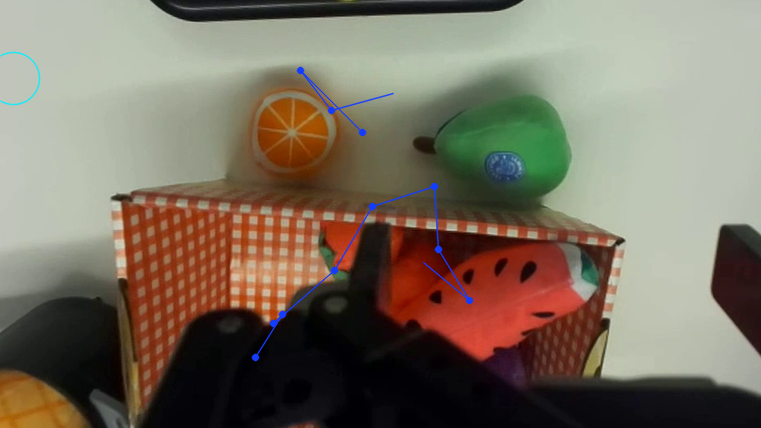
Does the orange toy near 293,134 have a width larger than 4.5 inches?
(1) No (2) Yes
1

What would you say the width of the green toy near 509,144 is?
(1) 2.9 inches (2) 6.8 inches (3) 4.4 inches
1

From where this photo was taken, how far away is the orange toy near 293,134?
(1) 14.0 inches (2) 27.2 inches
1

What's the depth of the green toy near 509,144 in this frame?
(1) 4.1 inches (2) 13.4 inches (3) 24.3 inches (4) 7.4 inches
2

